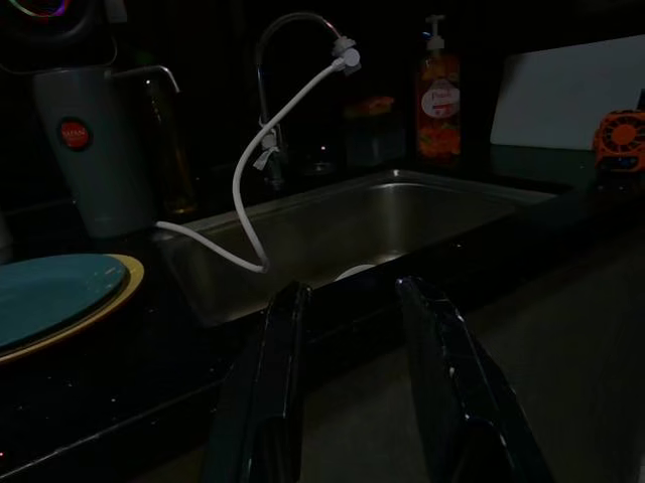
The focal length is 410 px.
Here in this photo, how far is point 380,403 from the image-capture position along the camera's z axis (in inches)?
15.27

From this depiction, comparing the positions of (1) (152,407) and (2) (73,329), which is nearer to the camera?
(1) (152,407)

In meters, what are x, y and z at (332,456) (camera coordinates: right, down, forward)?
(0.007, 0.202, 0.375)

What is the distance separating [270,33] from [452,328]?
2.331 feet

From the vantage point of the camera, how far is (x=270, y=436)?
6.4 cm

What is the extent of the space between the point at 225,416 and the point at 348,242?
77.1cm

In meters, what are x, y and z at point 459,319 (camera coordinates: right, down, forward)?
(0.027, 0.016, 0.083)

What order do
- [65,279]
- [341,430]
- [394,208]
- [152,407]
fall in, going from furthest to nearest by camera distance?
[394,208] > [65,279] > [341,430] > [152,407]

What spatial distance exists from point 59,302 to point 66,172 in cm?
27.4

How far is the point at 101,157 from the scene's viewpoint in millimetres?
572

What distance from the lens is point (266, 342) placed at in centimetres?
7.9

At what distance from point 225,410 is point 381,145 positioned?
0.848 metres

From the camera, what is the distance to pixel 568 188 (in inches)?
22.84

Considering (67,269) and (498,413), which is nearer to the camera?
(498,413)

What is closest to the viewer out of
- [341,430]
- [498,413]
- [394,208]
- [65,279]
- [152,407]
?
[498,413]

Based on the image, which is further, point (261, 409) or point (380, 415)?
point (380, 415)

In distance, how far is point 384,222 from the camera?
2.745ft

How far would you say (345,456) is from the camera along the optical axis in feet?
1.261

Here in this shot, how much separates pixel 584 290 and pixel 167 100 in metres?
0.664

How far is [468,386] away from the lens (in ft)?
0.226

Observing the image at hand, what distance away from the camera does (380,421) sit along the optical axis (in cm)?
39.6

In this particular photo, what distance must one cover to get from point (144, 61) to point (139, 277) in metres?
0.371

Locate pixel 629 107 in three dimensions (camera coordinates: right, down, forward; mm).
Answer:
(532, -231, 705)
